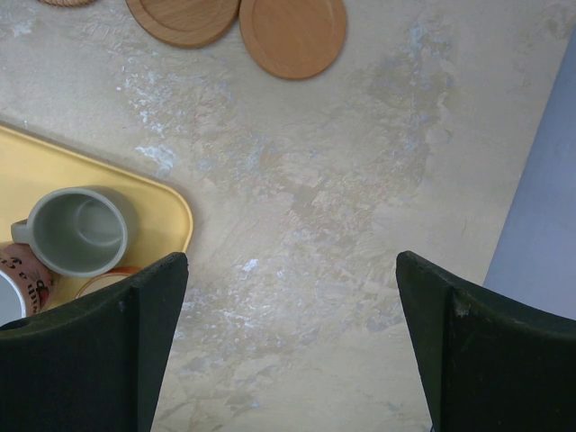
Sideways bump of the grey cup with the gripper: leading edge is right or left, camera view?
A. right
B. left
=> B
After flipping this image so top swaps with bottom, is the grey cup on the right or left?
A. right
B. left
=> B
Taking x to grow rightward, would the offset dx = x_centre - x_object for the yellow tray at (37, 166) be negative or positive?
A. positive
B. negative
=> A
If the yellow tray at (37, 166) were slid straight up to the top edge of the photo, would it still be in the left half?
A. yes
B. no
=> A
